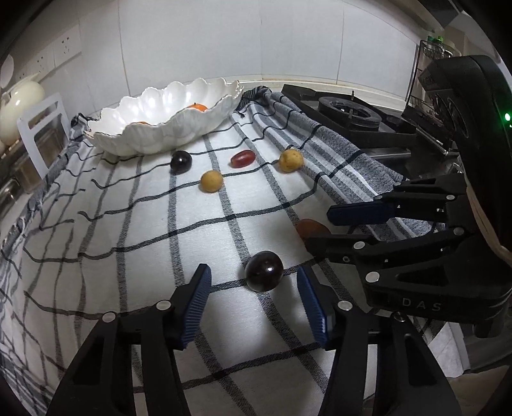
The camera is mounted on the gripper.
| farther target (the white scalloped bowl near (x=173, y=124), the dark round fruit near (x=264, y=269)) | The white scalloped bowl. |
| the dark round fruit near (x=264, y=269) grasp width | 0.026 m. |
